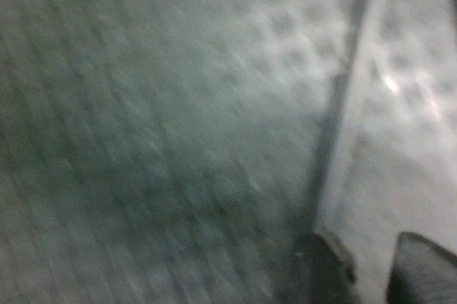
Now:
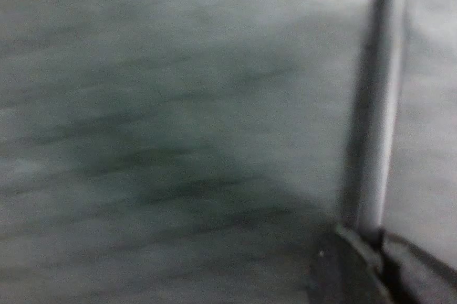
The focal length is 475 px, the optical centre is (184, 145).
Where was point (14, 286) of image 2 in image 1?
out of view
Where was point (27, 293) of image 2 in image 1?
out of view
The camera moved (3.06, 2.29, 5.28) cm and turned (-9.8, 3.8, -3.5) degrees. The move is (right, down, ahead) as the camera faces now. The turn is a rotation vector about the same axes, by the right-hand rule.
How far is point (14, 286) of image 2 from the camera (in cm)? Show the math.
Same point in image 1: out of view, so can't triangulate
Depth by eye ≈ 12.3 cm
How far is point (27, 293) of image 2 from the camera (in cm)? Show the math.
Same point in image 1: out of view, so can't triangulate
Depth by eye ≈ 12.3 cm
